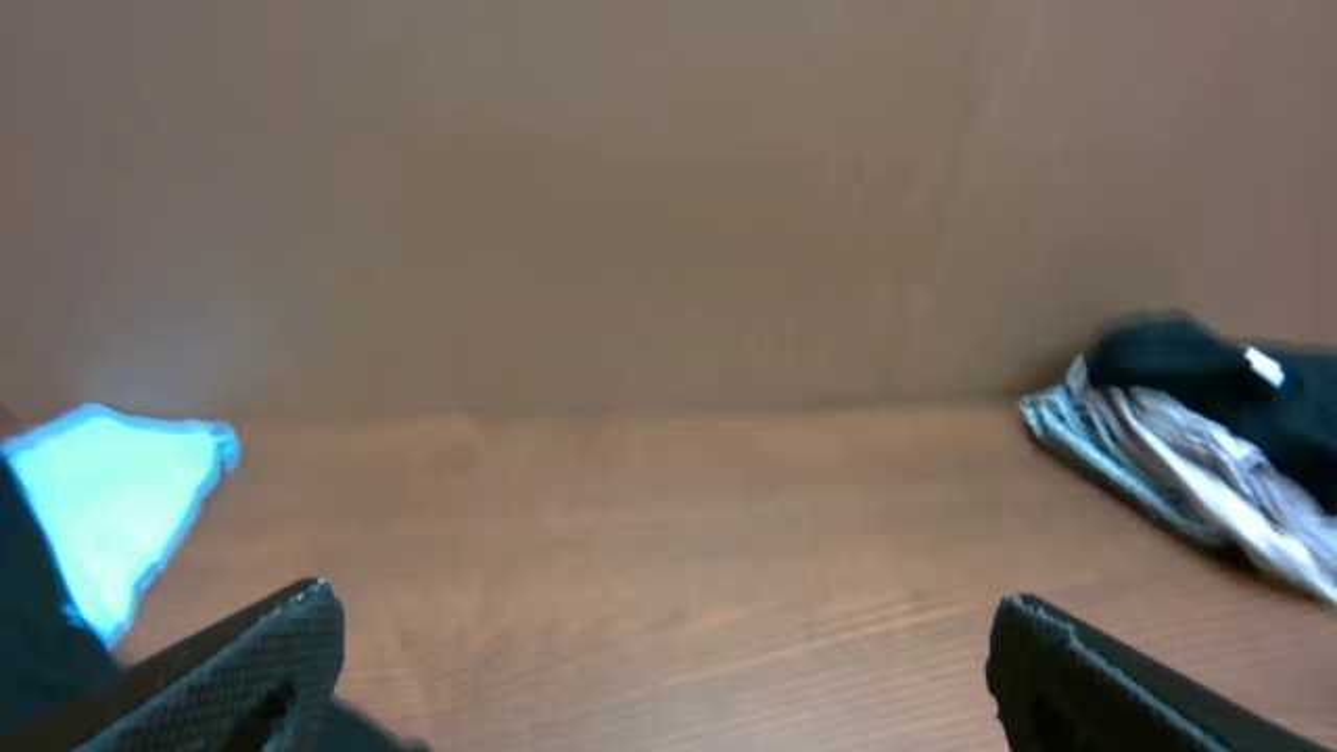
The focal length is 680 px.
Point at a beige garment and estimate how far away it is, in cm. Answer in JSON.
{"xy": [1195, 456], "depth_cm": 54.9}
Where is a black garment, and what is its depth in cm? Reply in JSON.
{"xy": [1162, 354], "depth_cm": 57.8}
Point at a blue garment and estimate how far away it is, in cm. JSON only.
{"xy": [1070, 429], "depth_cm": 64.2}
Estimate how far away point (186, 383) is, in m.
0.58
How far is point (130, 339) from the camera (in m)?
0.55
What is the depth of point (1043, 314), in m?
0.71
